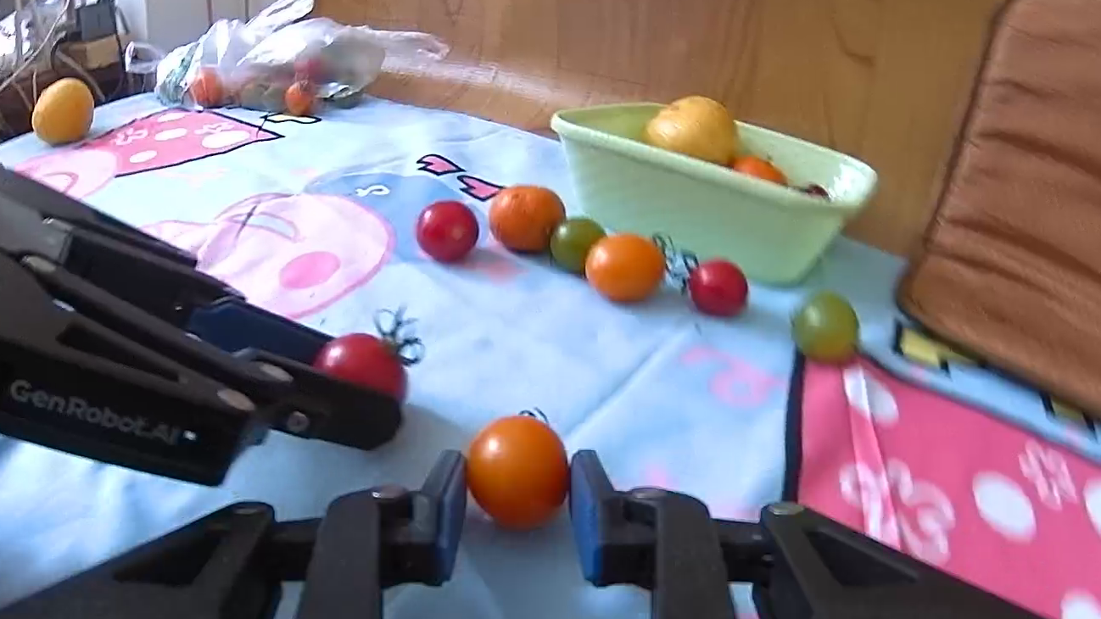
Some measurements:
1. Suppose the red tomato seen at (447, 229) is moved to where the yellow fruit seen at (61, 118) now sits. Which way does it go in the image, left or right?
left
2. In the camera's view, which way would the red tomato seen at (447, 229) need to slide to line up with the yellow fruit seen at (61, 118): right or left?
left
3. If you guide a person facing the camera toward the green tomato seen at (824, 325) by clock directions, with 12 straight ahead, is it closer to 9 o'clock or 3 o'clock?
9 o'clock
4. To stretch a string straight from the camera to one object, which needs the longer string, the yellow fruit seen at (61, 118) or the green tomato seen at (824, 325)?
the yellow fruit
